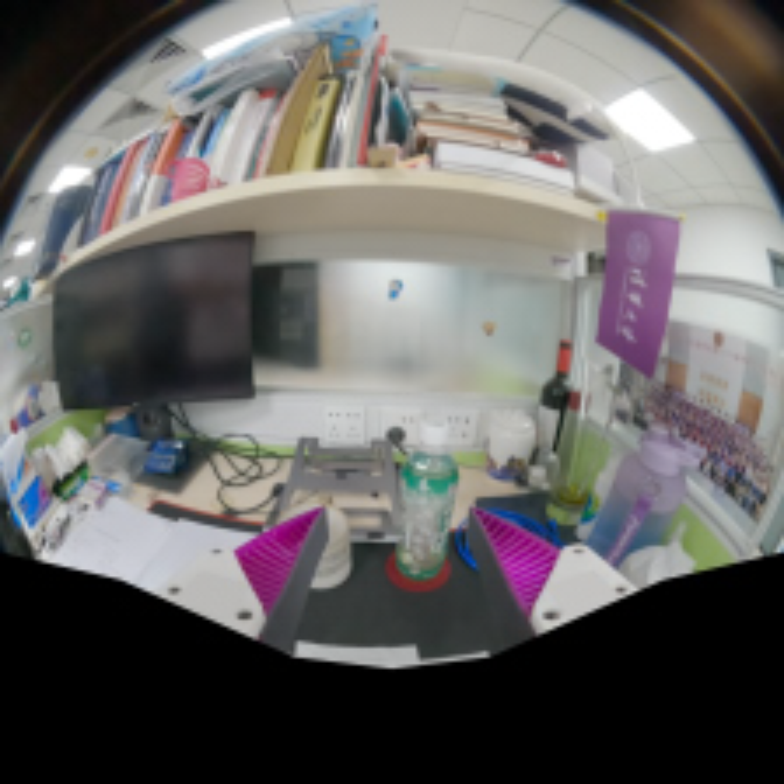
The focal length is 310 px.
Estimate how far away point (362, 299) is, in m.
0.572
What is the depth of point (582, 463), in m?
0.421
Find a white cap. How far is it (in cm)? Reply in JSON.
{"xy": [432, 432], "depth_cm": 28.4}
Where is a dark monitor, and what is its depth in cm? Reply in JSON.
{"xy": [162, 323], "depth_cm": 44.4}
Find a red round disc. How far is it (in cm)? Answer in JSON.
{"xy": [393, 572], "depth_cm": 35.2}
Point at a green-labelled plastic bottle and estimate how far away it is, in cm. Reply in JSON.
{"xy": [428, 481], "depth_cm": 28.0}
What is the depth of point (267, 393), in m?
0.599
